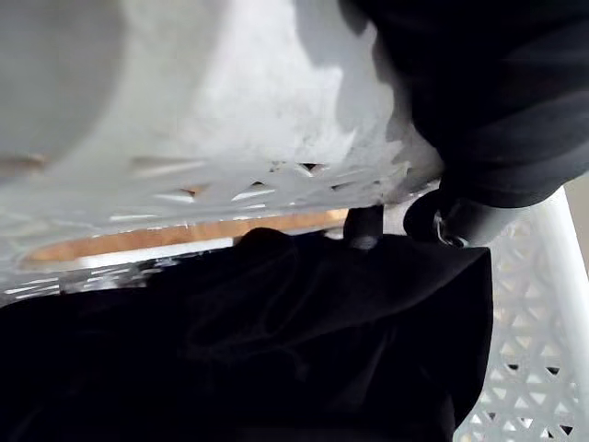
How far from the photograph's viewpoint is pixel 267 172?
2.90 inches

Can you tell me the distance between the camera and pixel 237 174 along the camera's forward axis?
0.07 m

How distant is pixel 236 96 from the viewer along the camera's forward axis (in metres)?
0.05

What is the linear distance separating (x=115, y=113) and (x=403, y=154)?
0.07 metres

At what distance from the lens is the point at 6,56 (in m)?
0.03

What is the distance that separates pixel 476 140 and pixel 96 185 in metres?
0.08

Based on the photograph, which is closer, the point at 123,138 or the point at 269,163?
the point at 123,138

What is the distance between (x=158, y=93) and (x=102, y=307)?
0.440 feet

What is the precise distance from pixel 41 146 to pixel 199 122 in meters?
0.03

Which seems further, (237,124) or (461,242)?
(461,242)

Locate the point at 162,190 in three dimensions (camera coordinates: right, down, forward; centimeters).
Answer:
(-3.2, -0.9, 6.4)

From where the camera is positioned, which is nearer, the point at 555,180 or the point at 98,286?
the point at 555,180

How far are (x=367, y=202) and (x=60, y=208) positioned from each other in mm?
89

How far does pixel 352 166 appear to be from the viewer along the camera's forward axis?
80 mm

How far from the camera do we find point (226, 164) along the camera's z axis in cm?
6.2

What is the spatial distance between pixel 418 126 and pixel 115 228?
0.255ft

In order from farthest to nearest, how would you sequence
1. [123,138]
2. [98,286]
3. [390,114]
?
[98,286] → [390,114] → [123,138]

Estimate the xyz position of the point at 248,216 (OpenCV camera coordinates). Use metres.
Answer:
(-0.017, -0.004, 0.089)

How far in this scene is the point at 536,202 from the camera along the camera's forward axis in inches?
3.13

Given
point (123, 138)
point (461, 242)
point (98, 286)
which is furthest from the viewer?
point (98, 286)

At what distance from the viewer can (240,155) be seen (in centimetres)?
6.1

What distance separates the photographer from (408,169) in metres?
0.08

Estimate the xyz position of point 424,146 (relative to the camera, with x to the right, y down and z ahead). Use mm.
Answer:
(32, -22, 73)
